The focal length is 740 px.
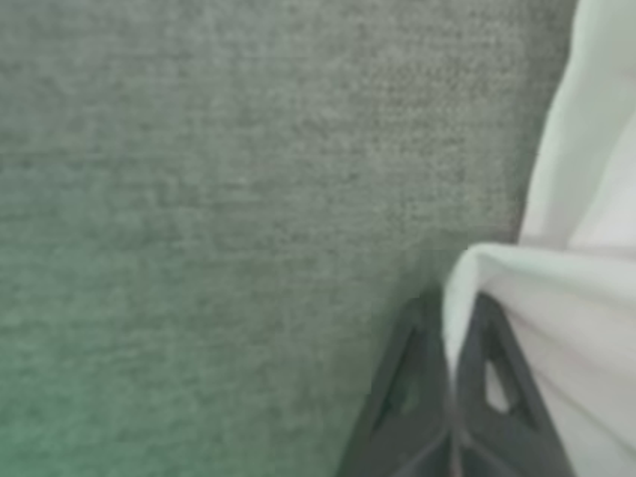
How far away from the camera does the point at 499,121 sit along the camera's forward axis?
0.09m

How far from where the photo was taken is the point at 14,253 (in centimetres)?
9.1

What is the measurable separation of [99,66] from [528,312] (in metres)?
0.06

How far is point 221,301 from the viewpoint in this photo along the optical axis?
0.09 meters

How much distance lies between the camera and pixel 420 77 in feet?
0.30

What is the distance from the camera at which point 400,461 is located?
7.3 cm

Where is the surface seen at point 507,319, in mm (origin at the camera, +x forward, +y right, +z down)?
(89, 23, 10)

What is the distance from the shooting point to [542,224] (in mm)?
97

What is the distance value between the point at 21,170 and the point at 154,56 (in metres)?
0.02

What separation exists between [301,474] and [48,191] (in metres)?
0.04

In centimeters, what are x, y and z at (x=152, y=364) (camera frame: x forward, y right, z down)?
(9.3, -1.9, 1.5)

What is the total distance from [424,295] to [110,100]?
4.4 centimetres

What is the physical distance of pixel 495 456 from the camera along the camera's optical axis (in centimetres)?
7.2

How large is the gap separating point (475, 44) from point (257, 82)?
0.03m

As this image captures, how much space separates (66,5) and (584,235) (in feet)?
0.23

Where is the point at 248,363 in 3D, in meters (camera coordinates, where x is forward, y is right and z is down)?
(0.094, -0.008, 0.015)

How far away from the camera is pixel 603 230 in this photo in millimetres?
97

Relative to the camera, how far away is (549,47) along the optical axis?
9.2cm
